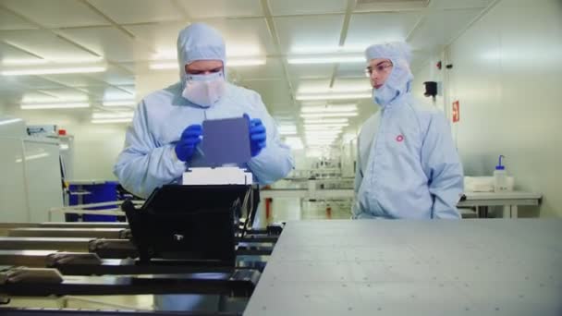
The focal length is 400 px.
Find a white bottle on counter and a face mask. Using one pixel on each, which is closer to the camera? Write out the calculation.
White bottle on counter: pixel (500, 176), depth ≈ 253.9 cm
Face mask: pixel (204, 89), depth ≈ 137.9 cm
Depths: 137.9 < 253.9
Closer: face mask
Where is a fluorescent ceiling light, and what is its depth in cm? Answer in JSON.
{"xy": [228, 64], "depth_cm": 412.2}
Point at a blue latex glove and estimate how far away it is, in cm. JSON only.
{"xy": [256, 135], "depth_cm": 125.8}
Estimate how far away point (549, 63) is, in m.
2.22
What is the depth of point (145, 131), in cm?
138.6
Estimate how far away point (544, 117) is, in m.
2.26
